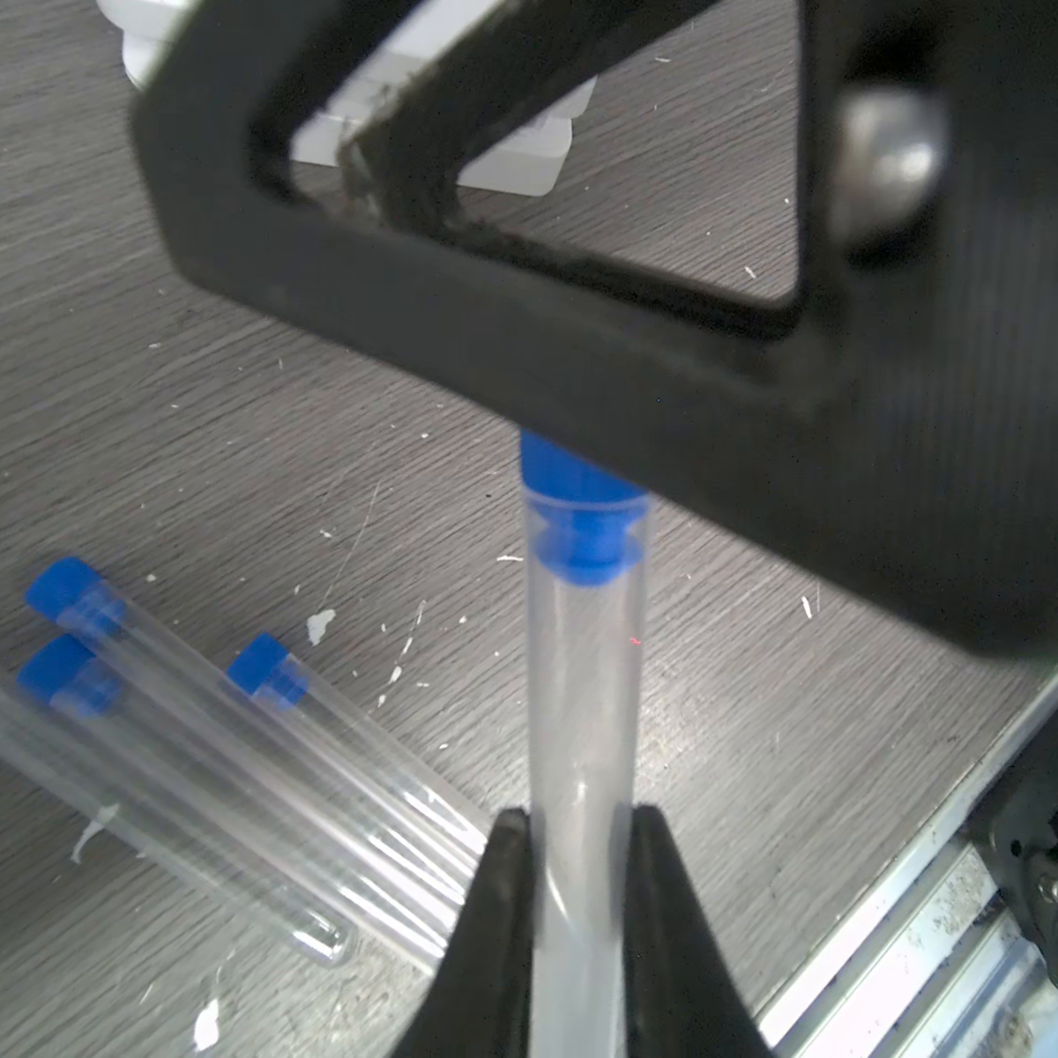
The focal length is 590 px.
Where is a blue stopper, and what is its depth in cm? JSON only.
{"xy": [256, 674], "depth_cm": 17.5}
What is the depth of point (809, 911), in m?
0.225
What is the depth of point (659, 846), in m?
0.082
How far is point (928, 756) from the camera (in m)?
0.253
